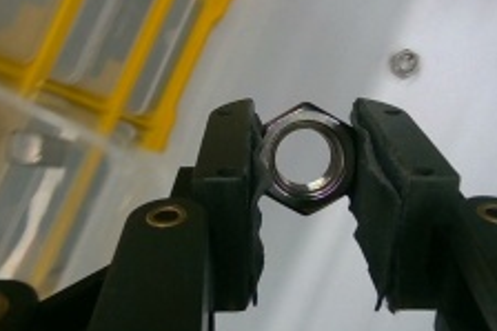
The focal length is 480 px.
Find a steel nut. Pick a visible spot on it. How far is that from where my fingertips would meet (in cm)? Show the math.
Where the fingertips would meet: at (316, 168), depth ≈ 11.2 cm
Steel nut: at (307, 198), depth ≈ 10.3 cm
Ahead = object depth - fingertip depth = 10.3 - 11.2 = -0.9 cm
Right of the fingertips ≈ -0.3 cm
Down from the fingertips ≈ 0.6 cm
Straight-line distance = sqrt(ahead^2 + right^2 + down^2) = sqrt((-0.9)^2 + (-0.3)^2 + 0.6^2) = 1.1 cm
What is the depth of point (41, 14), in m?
0.195
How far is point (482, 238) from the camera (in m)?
0.070
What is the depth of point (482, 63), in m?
0.410
